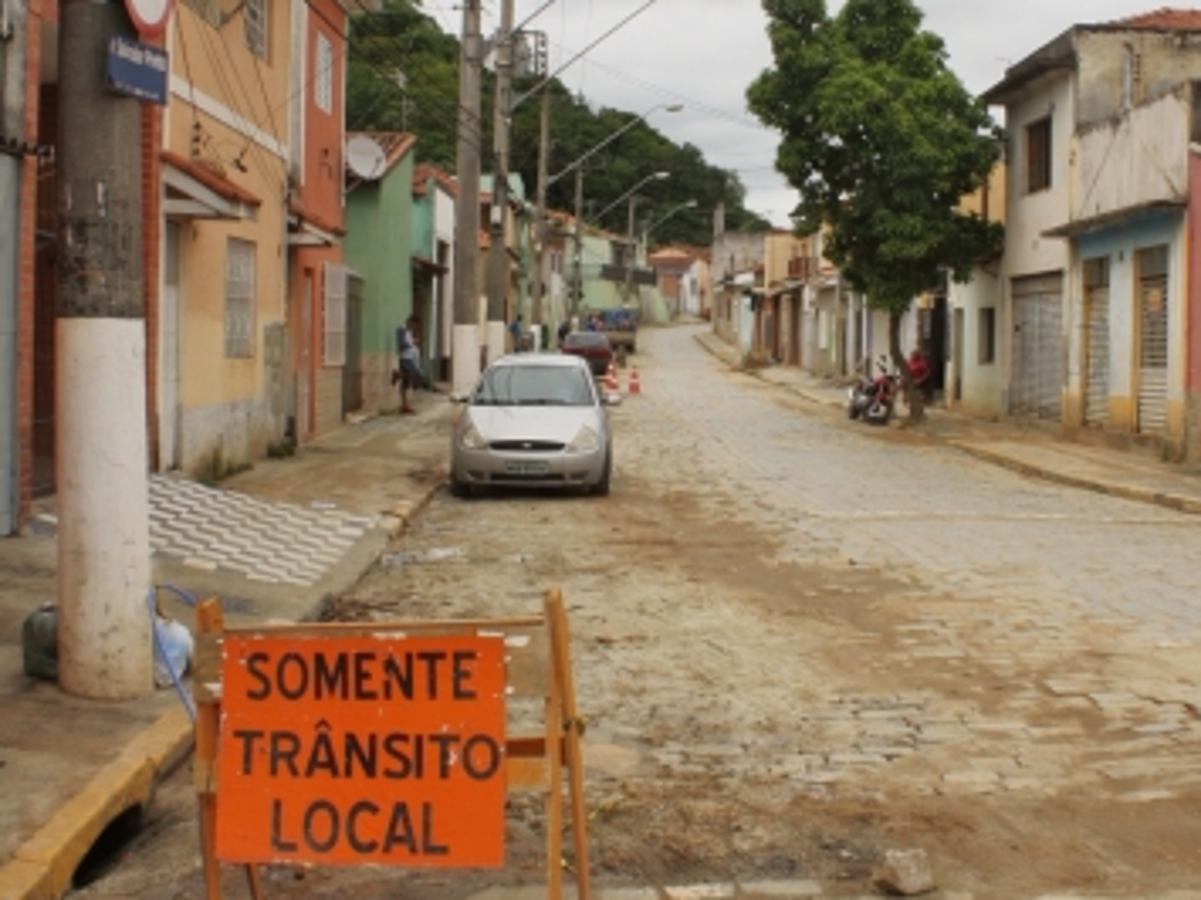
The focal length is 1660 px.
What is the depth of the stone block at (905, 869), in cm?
490.0
